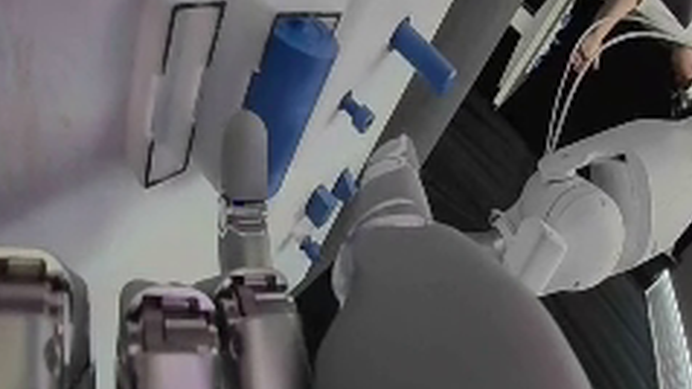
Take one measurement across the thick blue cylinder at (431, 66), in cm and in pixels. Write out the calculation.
Physical size ≈ 4.2 cm
Endpoints: (396, 31), (450, 85)
Apparent size = √((450 - 396)² + (85 - 31)²) = 76 px
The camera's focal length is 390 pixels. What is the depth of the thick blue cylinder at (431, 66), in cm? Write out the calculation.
Depth = focal length × physical size / apparent size = 390 × 4.2 / 76 = 21.6 cm
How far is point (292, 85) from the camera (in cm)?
12.6
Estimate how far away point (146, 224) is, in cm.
16.2
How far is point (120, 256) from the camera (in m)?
0.16
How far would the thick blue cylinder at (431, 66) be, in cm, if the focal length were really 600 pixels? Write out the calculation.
Depth = focal length × physical size / apparent size = 600 × 4.2 / 76 = 33.2 cm
